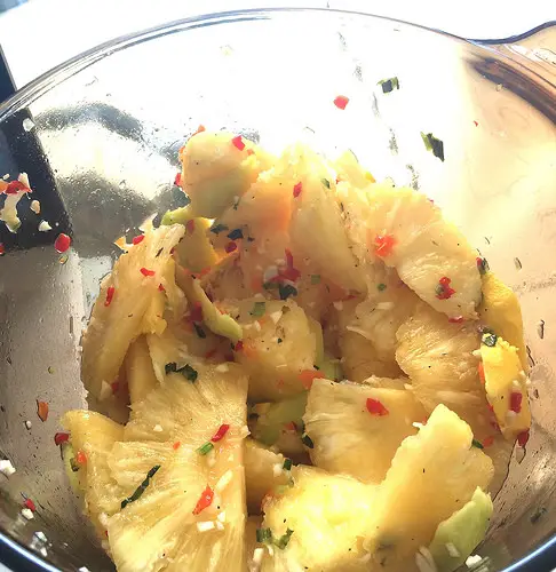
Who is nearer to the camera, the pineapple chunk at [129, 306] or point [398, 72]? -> The pineapple chunk at [129, 306]
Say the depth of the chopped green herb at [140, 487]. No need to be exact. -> Around 26 centimetres
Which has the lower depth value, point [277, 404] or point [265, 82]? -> Point [277, 404]
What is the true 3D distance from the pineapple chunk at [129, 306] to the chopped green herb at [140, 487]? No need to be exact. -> Around 5 centimetres
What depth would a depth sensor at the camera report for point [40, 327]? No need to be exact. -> Around 31 centimetres
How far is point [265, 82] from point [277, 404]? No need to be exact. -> Around 11 centimetres
